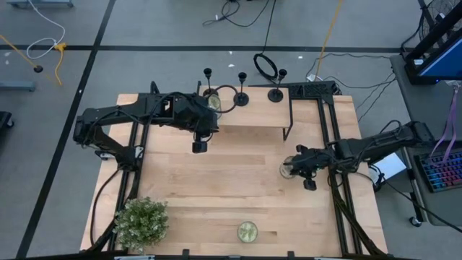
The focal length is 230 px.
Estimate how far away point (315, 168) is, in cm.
83.8
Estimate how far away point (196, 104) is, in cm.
61.4
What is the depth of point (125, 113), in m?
0.616
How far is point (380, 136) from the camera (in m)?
0.741
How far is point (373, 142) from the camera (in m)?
0.742
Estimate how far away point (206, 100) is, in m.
0.743
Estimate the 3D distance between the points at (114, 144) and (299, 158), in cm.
66.8
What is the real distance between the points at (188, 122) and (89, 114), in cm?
26.9
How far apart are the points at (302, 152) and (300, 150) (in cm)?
1.4
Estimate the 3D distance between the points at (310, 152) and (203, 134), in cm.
36.2
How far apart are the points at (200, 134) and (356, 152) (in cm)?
51.0
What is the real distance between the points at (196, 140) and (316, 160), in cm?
39.3
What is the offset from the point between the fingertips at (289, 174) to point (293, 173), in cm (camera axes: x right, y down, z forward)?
1.0, -0.9, -3.0
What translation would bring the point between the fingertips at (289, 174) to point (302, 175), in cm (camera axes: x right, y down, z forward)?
3.4, -0.9, -7.3
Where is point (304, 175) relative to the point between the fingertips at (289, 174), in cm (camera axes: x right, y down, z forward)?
4.1, -0.9, -7.4
